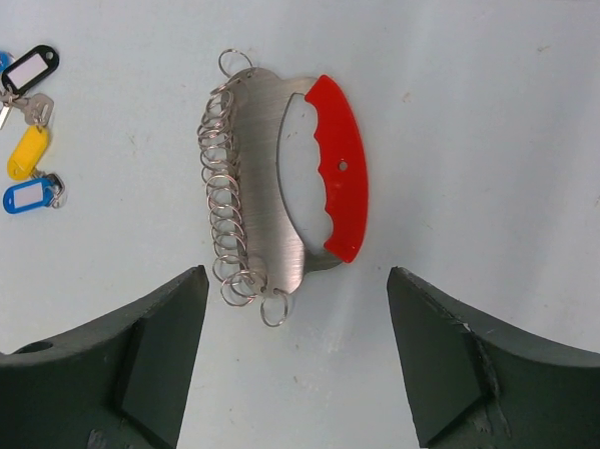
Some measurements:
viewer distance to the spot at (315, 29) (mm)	253
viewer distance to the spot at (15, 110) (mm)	309
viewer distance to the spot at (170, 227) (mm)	270
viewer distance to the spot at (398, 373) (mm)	228
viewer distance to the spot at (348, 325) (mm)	237
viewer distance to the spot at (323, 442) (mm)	237
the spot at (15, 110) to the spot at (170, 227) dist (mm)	170
